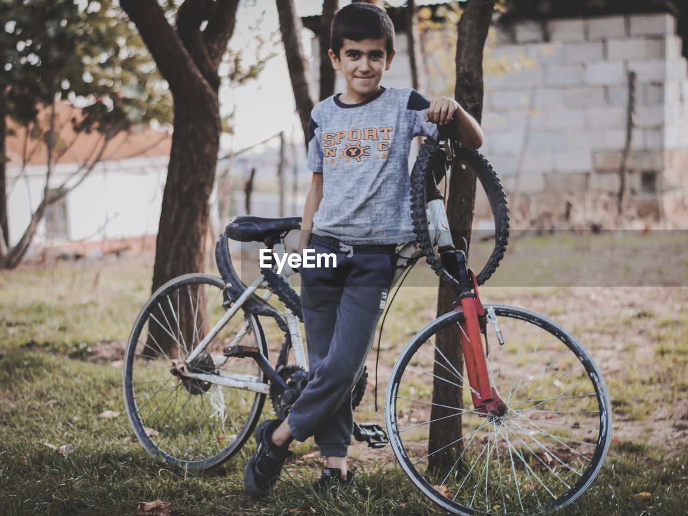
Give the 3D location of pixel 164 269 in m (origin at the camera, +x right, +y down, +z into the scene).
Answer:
(-1.22, 0.07, 4.83)

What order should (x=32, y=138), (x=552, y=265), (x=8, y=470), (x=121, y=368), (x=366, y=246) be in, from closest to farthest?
1. (x=366, y=246)
2. (x=8, y=470)
3. (x=121, y=368)
4. (x=552, y=265)
5. (x=32, y=138)

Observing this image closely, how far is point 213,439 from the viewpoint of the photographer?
11.3ft

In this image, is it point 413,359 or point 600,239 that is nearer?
point 413,359

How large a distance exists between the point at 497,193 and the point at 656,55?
843 cm

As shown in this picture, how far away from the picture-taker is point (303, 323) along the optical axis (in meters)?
2.81

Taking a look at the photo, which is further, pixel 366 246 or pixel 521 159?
pixel 521 159

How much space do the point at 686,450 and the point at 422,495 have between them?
1455mm

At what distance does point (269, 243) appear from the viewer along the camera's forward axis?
3008 millimetres

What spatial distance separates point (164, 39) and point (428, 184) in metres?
2.58

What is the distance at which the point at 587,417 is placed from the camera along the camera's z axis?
395 cm

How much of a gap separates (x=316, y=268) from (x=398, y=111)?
2.13ft

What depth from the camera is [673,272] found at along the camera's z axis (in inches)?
267

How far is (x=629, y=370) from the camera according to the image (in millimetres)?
4531

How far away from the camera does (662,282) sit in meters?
6.48

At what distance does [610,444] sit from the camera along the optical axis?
3.48 meters

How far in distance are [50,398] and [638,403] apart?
133 inches

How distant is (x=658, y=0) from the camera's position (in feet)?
31.7

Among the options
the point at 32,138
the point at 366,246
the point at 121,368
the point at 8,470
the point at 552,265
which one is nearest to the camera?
the point at 366,246

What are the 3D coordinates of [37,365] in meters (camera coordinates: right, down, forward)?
(-2.04, 0.71, 4.75)

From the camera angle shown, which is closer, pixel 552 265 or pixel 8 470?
pixel 8 470

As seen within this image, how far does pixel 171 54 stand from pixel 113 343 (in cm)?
231

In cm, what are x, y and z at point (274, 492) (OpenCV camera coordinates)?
(-28, 94, 285)
